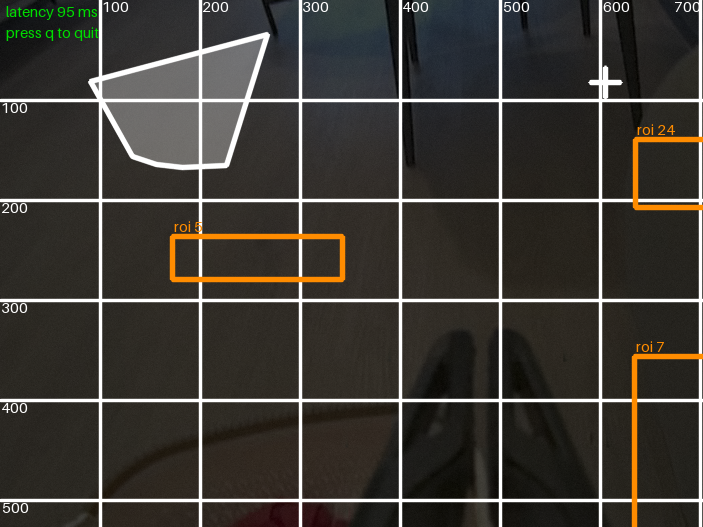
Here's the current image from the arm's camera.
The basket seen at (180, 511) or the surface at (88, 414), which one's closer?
In the depth comparison of the surface at (88, 414) and the basket seen at (180, 511), the closer one is the basket seen at (180, 511).
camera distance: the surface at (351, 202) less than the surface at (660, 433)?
nope
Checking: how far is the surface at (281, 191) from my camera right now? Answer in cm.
The surface at (281, 191) lies at roughly 115.0 cm from the camera.
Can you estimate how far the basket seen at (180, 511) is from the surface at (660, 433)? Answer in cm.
The 3D distance between the surface at (660, 433) and the basket seen at (180, 511) comes to 41.7 cm.
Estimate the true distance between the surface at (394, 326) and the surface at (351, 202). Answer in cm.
The distance of the surface at (394, 326) from the surface at (351, 202) is about 31.5 cm.
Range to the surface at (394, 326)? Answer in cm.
The depth of the surface at (394, 326) is 81.0 cm.
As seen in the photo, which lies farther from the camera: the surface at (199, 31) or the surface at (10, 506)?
Between the surface at (199, 31) and the surface at (10, 506), the more distant from the lens is the surface at (199, 31).
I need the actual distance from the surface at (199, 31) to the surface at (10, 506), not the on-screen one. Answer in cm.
The direct distance between the surface at (199, 31) and the surface at (10, 506) works out to 159.3 cm.
